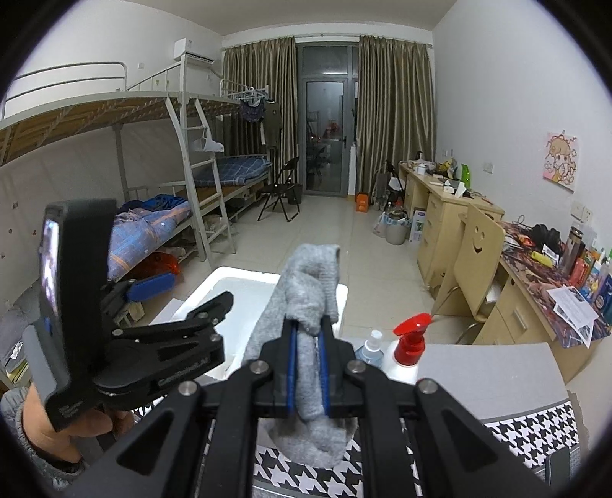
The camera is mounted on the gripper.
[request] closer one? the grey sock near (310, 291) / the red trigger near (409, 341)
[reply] the grey sock
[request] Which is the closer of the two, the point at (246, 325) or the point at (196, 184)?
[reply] the point at (246, 325)
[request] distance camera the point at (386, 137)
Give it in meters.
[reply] about 2.94 m
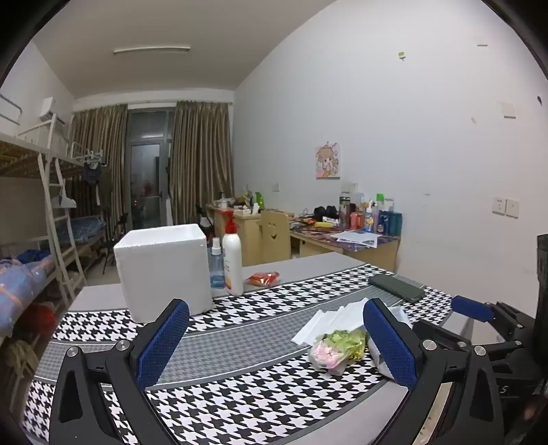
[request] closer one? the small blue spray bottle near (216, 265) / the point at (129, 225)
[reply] the small blue spray bottle near (216, 265)
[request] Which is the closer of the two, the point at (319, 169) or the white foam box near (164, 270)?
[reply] the white foam box near (164, 270)
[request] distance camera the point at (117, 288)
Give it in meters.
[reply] about 0.45 m
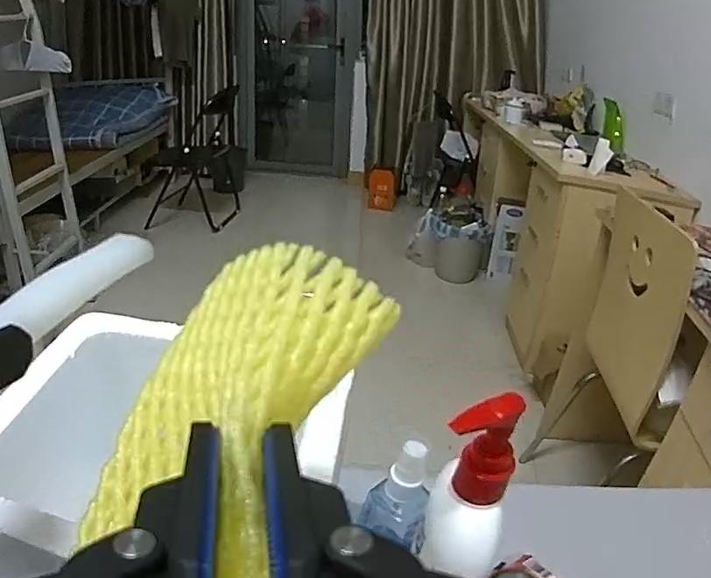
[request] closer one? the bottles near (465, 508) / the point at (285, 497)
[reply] the point at (285, 497)
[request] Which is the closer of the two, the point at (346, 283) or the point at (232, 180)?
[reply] the point at (346, 283)
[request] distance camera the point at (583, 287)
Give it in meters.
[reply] about 1.70 m
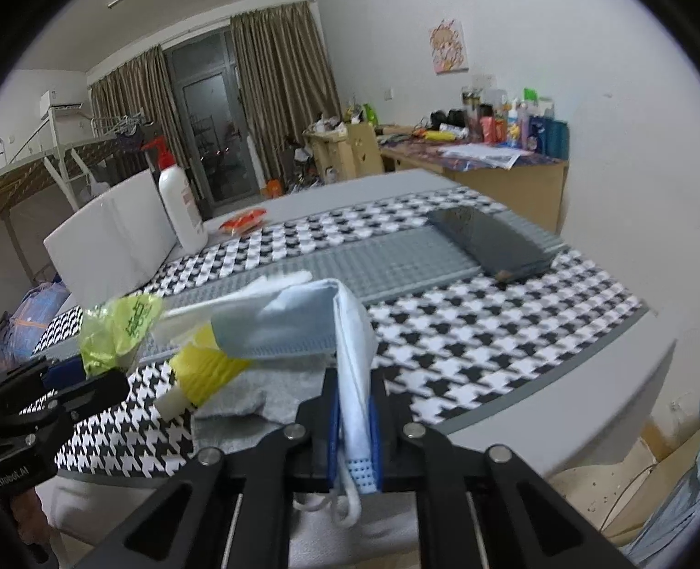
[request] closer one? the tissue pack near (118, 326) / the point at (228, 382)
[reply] the tissue pack near (118, 326)
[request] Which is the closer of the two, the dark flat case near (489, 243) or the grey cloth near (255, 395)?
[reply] the grey cloth
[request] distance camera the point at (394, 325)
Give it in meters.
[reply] about 0.21 m
